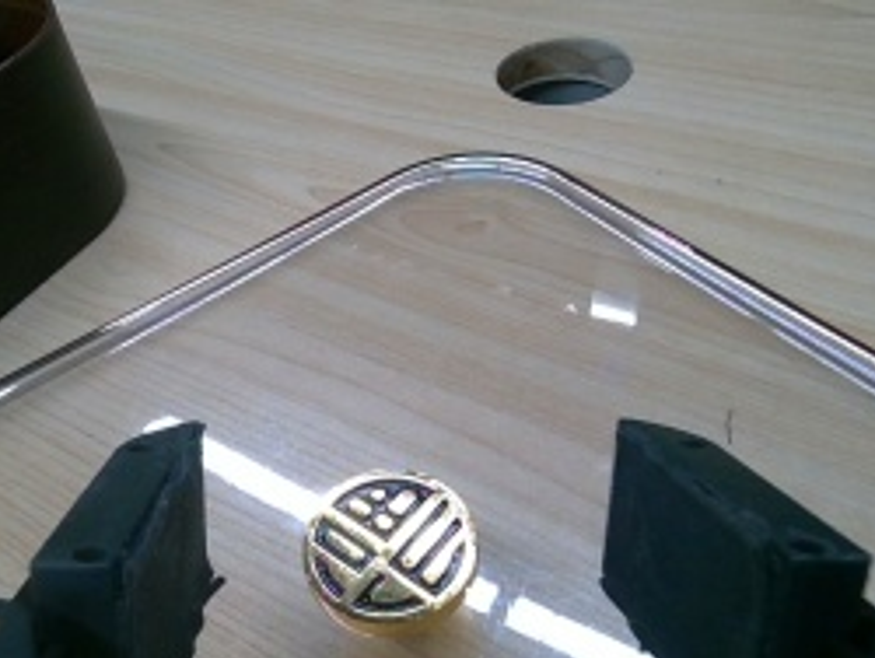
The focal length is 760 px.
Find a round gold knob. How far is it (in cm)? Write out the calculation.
Position in the image: (390, 533)
Opposite edges: (306, 553), (474, 553)
Apparent size = 474 - 306 = 168 px
True size ≈ 3.1 cm
Distance = focal length × true size / apparent size = 760 × 3.1 / 168 = 14.0 cm
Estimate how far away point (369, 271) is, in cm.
23.5
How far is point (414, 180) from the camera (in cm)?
25.9
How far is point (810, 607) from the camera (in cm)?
6.9
